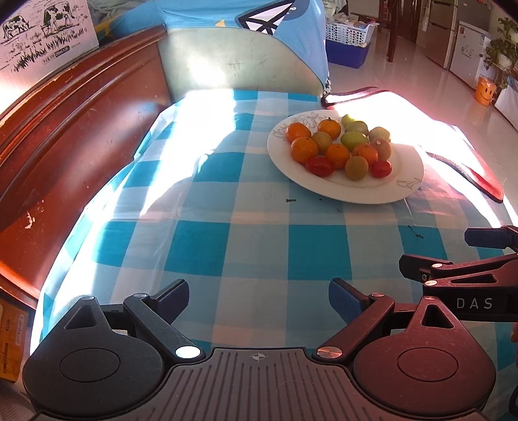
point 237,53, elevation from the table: 85 mm.
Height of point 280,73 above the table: 40 mm.
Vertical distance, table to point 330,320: 0 mm.
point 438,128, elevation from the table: 30 mm.
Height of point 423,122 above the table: 25 mm.
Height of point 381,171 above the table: 17 mm.
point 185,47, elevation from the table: 113 mm.
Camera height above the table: 186 mm.
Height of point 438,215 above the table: 0 mm.
